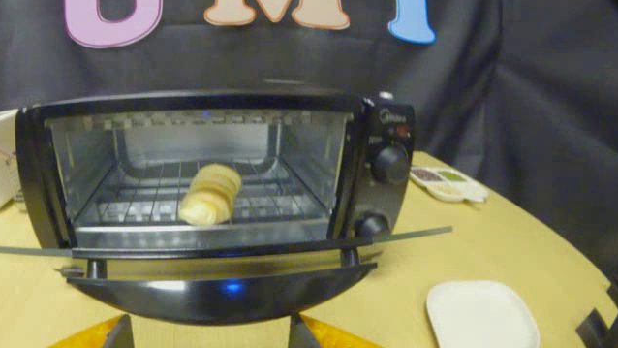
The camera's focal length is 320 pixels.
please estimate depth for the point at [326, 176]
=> Maybe 324 mm.
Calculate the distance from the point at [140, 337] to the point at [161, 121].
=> roughly 199 mm
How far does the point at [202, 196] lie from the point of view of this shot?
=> Looks like 253 mm.
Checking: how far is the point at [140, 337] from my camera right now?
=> That's 194 mm.
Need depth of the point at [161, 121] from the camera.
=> It's roughly 210 mm from the lens.
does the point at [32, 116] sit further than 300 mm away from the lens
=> no
